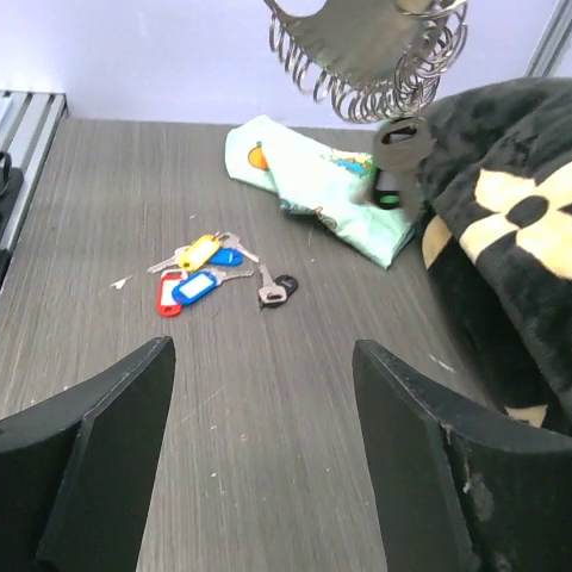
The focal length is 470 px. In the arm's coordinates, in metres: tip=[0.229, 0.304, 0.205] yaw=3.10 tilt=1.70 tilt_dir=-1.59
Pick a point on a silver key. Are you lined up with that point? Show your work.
Silver key: pixel (271, 292)
Where the gripper would land if lowered straight down: (214, 554)
Error right in the image ≈ 0.033 m
Error up in the image ≈ 0.220 m
Image right, in the arm's axes = (cos(yaw), sin(yaw)) = (cos(3.10), sin(3.10)) = (-0.999, 0.042)
Image up, in the arm's axes = (-sin(yaw), cos(yaw)) = (-0.042, -0.999)
Move = error right · image right + error up · image up = 0.033 · (-0.999, 0.042) + 0.220 · (-0.042, -0.999) = (-0.042, -0.218) m
New position = tip + move = (0.229, 0.304) + (-0.042, -0.218) = (0.187, 0.086) m
Distance to move = √((-0.042)² + (-0.218)²) = 0.222 m
Lined up (within 0.02 m)? 0.222 ≥ 0.02, so no
